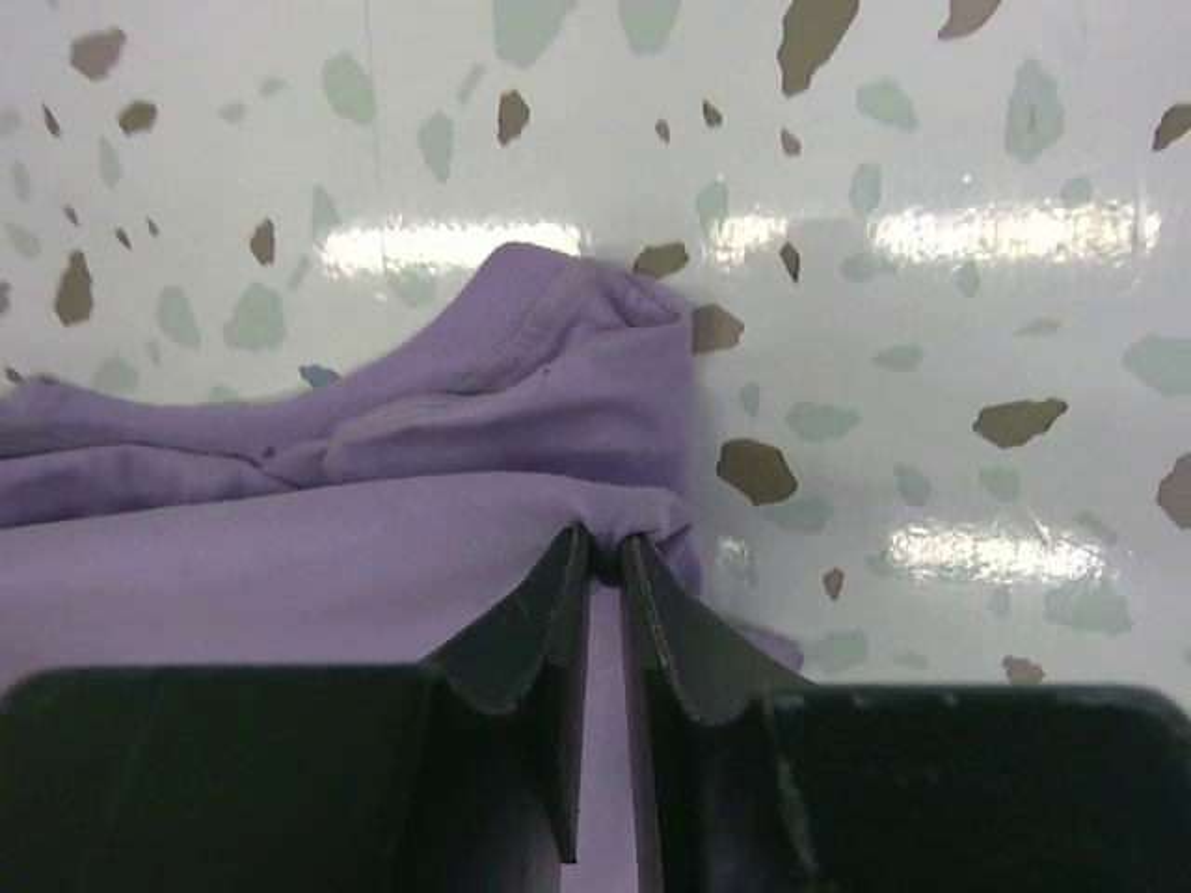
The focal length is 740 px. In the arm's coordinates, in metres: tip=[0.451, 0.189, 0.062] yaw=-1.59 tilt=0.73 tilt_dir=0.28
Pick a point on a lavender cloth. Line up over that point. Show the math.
Lavender cloth: at (415, 482)
Spot straight below the gripper: (630, 516)
Gap right in the picture ≈ -0.063 m
Gap up in the picture ≈ 0.003 m
Picture right, in the arm's axes = (cos(yaw), sin(yaw)) = (cos(-1.59), sin(-1.59)) = (-0.019, -1.000)
Picture up, in the arm's axes = (-sin(yaw), cos(yaw)) = (1.000, -0.019)
Move = gap right × picture right + gap up × picture up = -0.063 × (-0.019, -1.000) + 0.003 × (1.000, -0.019) = (0.004, 0.063) m
Goal = tip + move = (0.451, 0.189) + (0.004, 0.063) = (0.455, 0.252) m
Distance to move = √(0.004² + 0.063²) = 0.063 m
Lined up to begin with (within 0.02 m)? 0.063 ≥ 0.02, so no
